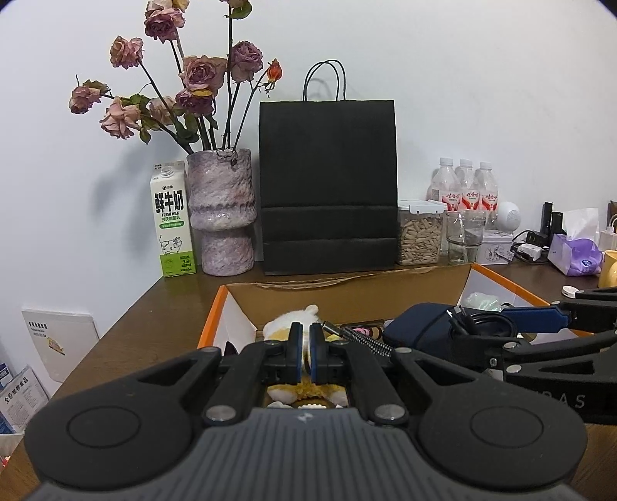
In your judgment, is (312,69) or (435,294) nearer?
(435,294)

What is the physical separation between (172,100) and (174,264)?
1.091 feet

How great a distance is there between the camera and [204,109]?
0.396 metres

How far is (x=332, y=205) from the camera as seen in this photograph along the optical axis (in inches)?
20.51

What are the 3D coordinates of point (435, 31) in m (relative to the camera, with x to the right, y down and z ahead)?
(0.324, -0.569, 0.501)

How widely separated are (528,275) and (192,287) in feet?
2.204

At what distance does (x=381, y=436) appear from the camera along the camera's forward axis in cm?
4.9

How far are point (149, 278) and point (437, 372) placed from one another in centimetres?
73.6

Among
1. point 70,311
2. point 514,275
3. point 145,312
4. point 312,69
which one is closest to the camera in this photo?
point 145,312

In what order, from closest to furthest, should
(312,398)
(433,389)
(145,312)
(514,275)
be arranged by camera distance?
1. (433,389)
2. (312,398)
3. (145,312)
4. (514,275)

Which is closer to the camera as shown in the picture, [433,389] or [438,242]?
[433,389]

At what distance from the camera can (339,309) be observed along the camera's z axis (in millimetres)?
341

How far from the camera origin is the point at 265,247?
0.534 meters

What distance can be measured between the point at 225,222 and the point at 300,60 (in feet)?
1.301

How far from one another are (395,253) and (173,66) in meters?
0.661

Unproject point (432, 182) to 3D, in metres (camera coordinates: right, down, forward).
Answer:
(0.292, -0.175, 0.607)

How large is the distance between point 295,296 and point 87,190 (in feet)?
2.163

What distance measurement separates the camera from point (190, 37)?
0.490m

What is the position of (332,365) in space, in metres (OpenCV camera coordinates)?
(0.009, 0.038, 0.098)

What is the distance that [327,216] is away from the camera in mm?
525

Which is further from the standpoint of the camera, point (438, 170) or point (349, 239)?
point (438, 170)

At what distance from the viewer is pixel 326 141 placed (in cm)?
49.0

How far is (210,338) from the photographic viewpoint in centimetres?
21.5
